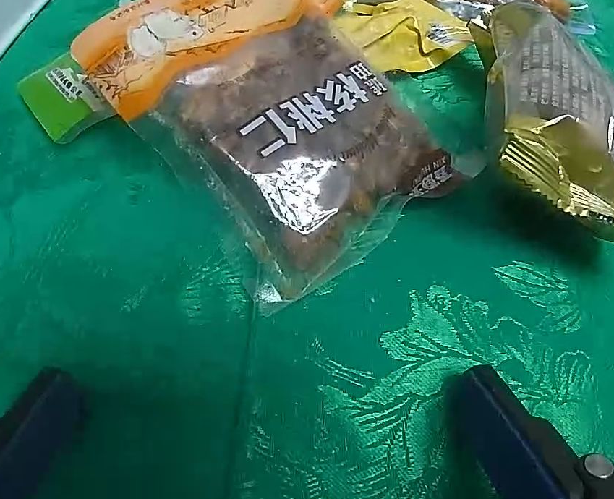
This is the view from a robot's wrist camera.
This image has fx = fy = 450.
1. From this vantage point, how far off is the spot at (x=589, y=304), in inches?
Approx. 5.2 inches.
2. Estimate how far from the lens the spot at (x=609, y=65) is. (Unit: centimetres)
Approx. 24.7 centimetres.
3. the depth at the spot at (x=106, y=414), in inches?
Approx. 4.0 inches.
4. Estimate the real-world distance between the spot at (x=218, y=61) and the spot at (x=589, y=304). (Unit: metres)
Approx. 0.150 metres.
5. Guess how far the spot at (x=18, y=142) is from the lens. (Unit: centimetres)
Approx. 16.0 centimetres.
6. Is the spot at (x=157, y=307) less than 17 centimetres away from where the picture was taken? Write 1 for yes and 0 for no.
1
